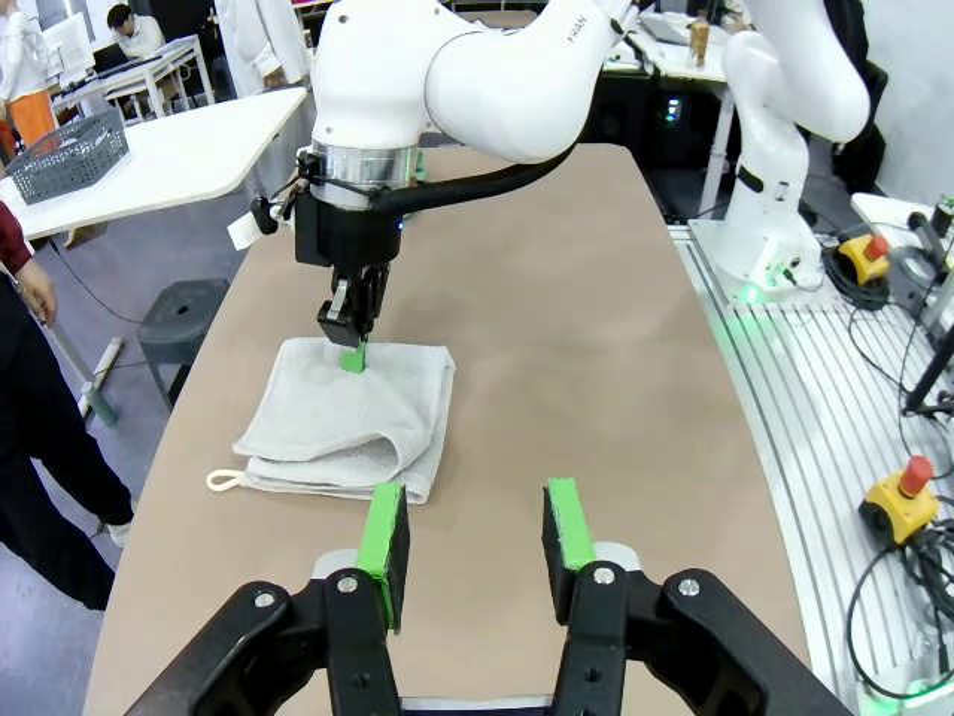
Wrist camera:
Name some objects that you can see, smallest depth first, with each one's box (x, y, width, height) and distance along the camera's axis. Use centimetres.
1. red emergency stop button: [899, 456, 34, 41], 46.2 cm
2. white folded towel: [207, 339, 248, 165], 51.0 cm
3. red emergency stop button: [865, 234, 25, 27], 77.0 cm
4. gray plastic basket: [7, 110, 121, 94], 99.8 cm
5. white table: [0, 88, 307, 325], 104.3 cm
6. dark gray stool: [137, 279, 93, 131], 134.1 cm
7. white table: [629, 12, 106, 203], 167.7 cm
8. laptop: [639, 16, 51, 30], 204.6 cm
9. computer monitor: [42, 12, 52, 73], 248.7 cm
10. white table: [58, 36, 157, 82], 263.7 cm
11. laptop: [94, 43, 64, 36], 297.0 cm

